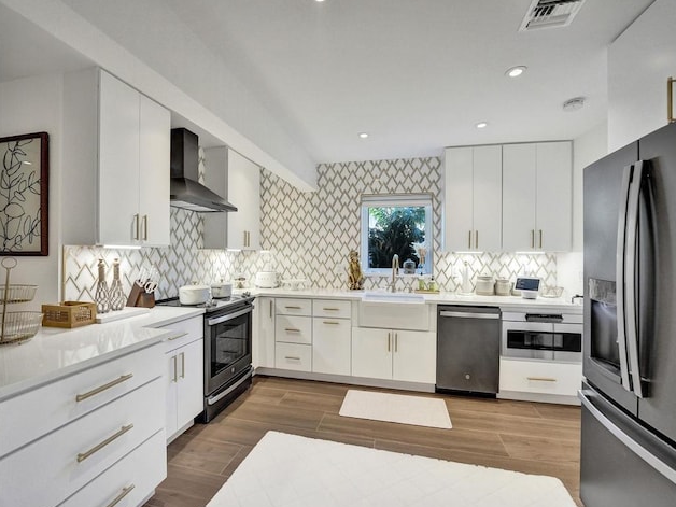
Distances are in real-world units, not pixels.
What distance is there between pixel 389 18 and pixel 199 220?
262cm

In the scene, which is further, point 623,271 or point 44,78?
point 44,78

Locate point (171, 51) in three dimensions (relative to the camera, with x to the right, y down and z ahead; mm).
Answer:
(-863, -1050, 1657)

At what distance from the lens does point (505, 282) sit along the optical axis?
11.2 feet

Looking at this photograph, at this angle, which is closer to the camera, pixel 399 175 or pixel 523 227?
pixel 523 227

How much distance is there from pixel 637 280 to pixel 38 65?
296 cm

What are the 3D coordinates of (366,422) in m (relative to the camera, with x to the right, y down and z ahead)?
(0.23, 1.37, 2.56)

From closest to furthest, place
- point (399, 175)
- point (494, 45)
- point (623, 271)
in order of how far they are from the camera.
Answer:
point (623, 271) → point (494, 45) → point (399, 175)

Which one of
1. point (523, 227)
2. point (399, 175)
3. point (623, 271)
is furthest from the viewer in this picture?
point (399, 175)

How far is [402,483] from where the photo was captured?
1.84 metres

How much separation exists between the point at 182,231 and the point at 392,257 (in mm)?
2436

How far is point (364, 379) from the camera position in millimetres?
3298

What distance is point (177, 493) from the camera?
5.79 ft

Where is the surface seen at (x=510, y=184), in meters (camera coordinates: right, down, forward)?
(1.83, -0.73, 3.34)

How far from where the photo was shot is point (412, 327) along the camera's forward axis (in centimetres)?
317

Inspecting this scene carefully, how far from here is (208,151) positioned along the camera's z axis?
11.1 feet

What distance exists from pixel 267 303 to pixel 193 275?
82cm

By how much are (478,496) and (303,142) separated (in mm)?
3260

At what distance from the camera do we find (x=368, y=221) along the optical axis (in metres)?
4.14

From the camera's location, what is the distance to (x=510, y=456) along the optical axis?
2.12 m

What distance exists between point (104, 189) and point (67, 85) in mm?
617

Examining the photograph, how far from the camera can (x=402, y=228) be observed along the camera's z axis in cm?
405

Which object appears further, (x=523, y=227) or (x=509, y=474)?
(x=523, y=227)
